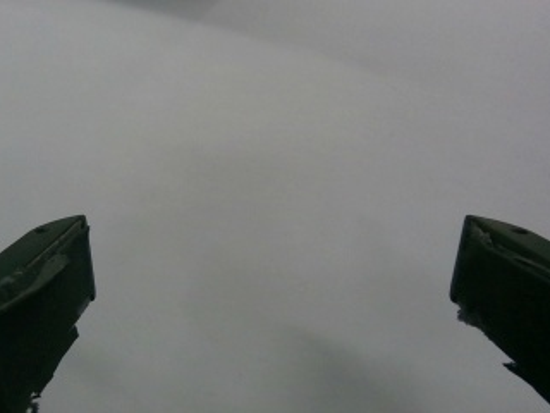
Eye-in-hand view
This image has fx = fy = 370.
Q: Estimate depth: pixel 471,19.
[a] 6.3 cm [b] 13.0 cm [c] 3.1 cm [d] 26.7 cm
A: d
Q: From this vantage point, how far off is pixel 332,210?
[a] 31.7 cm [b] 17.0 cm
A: b
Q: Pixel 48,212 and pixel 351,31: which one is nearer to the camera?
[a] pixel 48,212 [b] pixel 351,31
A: a
